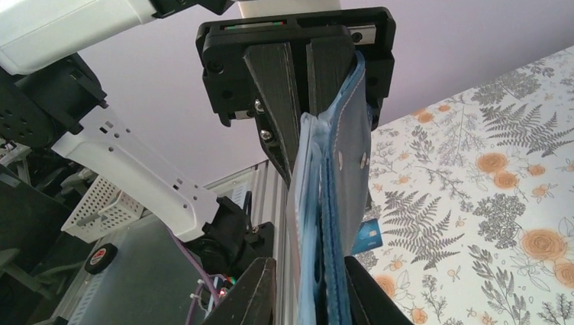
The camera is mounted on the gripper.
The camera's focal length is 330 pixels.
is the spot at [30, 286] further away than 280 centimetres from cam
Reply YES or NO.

NO

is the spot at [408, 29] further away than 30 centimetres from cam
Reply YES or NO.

YES

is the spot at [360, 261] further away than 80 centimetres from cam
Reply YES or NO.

NO

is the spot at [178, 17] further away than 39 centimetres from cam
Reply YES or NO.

YES

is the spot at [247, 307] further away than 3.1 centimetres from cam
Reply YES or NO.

YES

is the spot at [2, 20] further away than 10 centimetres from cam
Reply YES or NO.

YES

